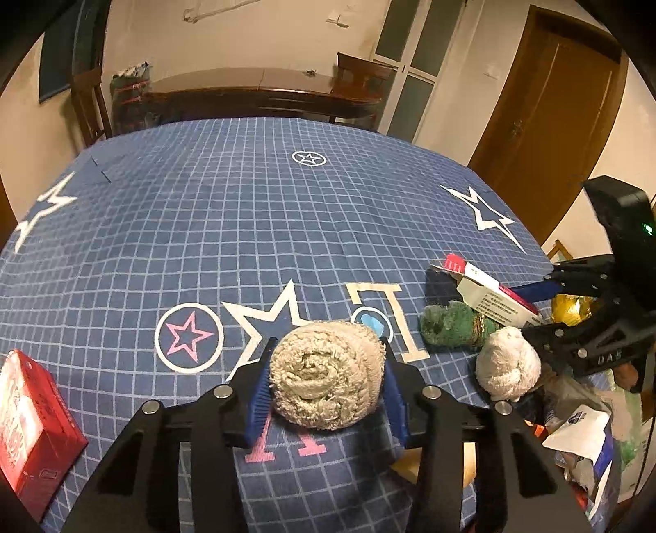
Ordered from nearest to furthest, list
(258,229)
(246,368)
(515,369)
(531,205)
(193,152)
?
(246,368) < (515,369) < (258,229) < (193,152) < (531,205)

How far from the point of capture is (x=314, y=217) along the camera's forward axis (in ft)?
0.67

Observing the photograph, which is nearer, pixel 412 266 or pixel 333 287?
pixel 333 287

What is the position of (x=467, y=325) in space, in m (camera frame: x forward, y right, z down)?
(0.139, 0.087, 0.029)

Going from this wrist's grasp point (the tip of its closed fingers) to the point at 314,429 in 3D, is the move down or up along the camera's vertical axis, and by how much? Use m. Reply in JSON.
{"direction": "down", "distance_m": 0.036}

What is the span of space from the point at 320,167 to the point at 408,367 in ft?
0.78

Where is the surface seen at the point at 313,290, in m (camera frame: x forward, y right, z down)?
(0.156, -0.009, 0.007)

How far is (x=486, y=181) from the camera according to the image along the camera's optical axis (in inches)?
63.47

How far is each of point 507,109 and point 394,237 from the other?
1.92 meters

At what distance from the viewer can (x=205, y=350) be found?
0.12 metres

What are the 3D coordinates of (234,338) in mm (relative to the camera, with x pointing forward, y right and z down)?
(123, -50, 31)

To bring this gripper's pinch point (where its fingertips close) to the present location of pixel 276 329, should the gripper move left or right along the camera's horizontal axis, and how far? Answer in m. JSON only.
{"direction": "left", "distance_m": 0.028}

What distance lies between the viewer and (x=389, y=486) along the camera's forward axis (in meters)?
0.09

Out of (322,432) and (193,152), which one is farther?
(193,152)

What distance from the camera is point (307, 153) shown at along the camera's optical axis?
0.926 ft

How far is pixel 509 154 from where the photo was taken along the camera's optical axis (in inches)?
52.50

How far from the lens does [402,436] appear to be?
0.208ft

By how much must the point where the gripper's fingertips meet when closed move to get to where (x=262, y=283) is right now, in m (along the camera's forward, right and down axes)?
(0.020, -0.040, -0.033)

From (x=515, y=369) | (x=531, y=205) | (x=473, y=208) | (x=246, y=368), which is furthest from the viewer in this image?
(x=531, y=205)

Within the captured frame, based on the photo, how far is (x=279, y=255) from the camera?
0.17 m

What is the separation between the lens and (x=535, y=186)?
117.6 centimetres

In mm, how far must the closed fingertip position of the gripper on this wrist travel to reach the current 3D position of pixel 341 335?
35

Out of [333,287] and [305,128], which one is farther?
[305,128]

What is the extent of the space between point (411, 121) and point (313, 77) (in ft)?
3.89

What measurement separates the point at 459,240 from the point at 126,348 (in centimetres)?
29.6

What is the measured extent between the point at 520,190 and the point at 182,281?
1.97m

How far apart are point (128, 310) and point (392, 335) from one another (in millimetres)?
163
